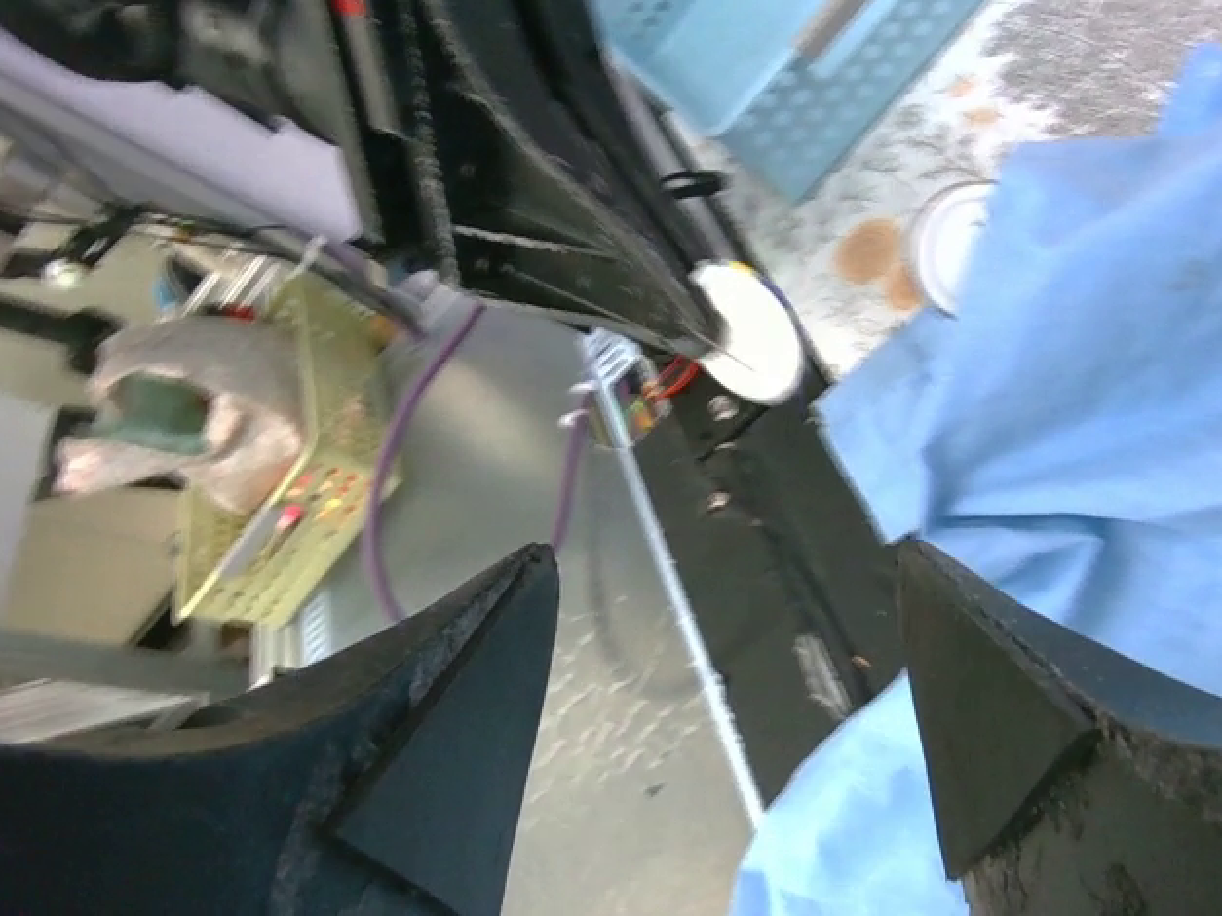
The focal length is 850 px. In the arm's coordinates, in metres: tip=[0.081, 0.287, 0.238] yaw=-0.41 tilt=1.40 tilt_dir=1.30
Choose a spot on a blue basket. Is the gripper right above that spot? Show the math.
Blue basket: at (786, 106)
Spot straight below the gripper: (1126, 727)
Error right in the image ≈ -0.090 m
Error up in the image ≈ 0.327 m
Image right, in the arm's axes = (cos(yaw), sin(yaw)) = (cos(-0.41), sin(-0.41)) = (0.917, -0.399)
Image up, in the arm's axes = (-sin(yaw), cos(yaw)) = (0.399, 0.917)
Move = error right * image right + error up * image up = -0.090 * (0.917, -0.399) + 0.327 * (0.399, 0.917) = (0.048, 0.336) m
Target = tip + move = (0.081, 0.287) + (0.048, 0.336) = (0.129, 0.623) m
Distance to move = sqrt(0.048^2 + 0.336^2) = 0.339 m
Lined up (within 0.02 m)? 0.339 >= 0.02, so no
